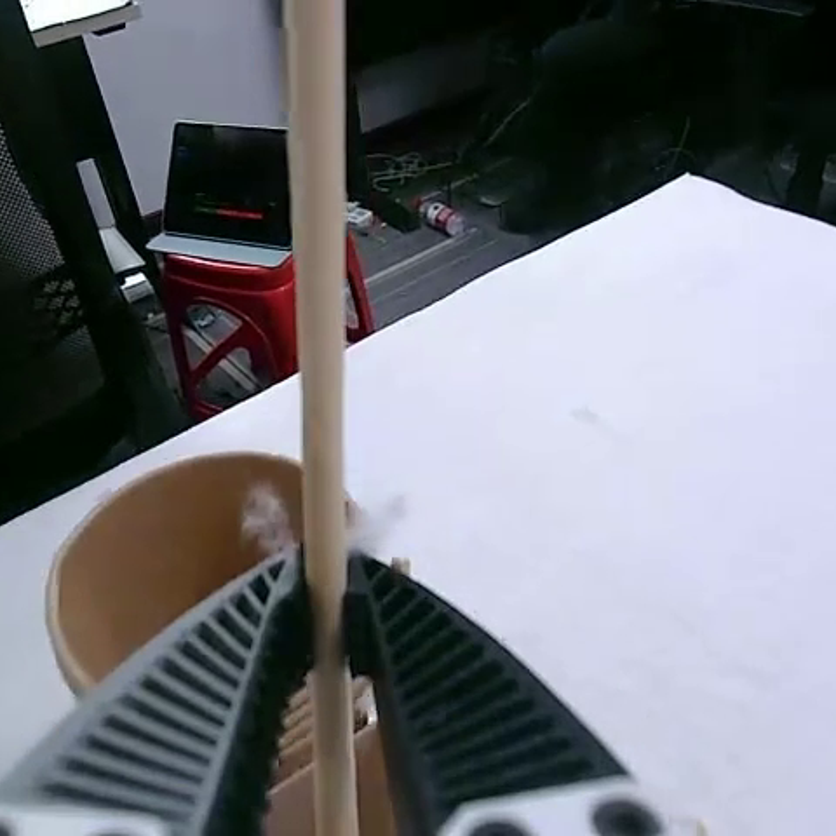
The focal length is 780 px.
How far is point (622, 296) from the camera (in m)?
0.570
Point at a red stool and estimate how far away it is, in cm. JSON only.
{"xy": [255, 295], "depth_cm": 125.4}
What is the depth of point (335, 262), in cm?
11.3
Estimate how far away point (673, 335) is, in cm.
52.9
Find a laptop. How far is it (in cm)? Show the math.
Position in the image: (225, 213)
Opposite edges: (218, 258), (226, 125)
Size in pixels = sqrt((226 - 218)^2 + (258 - 125)^2) = 133 px
Actual size: about 21.0 cm
Depth = focal length * actual size / size in pixels = 780 * 21.0 / 133 = 123.2 cm
